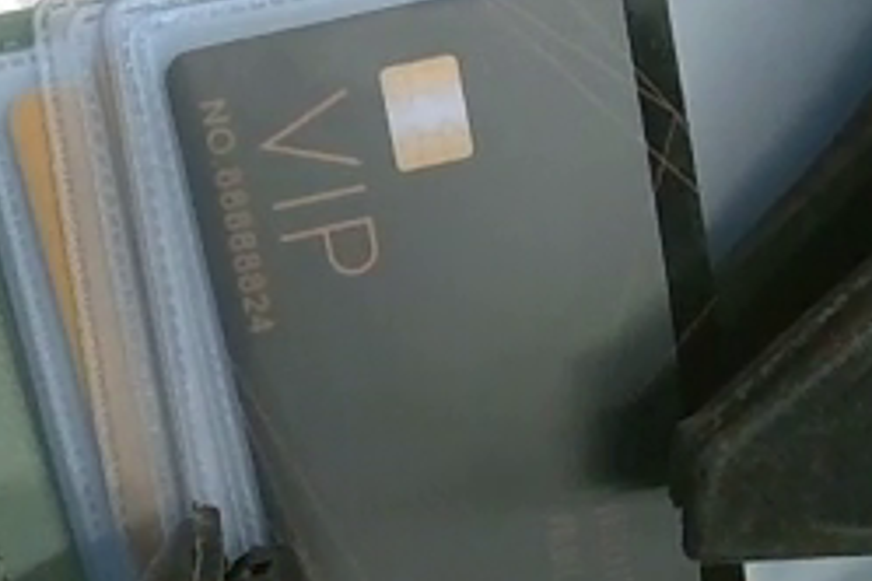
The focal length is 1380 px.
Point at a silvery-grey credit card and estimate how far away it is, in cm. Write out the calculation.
Position in the image: (446, 257)
Endpoints: (250, 417), (674, 326)
Size in the image = √((674 − 250)² + (417 − 326)²) = 434 px
Real size ≈ 4.8 cm
Distance from the camera = focal length × real size / size in the image = 1380 × 4.8 / 434 = 15.3 cm
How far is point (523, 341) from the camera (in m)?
0.146
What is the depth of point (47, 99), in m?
0.138
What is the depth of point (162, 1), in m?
0.136
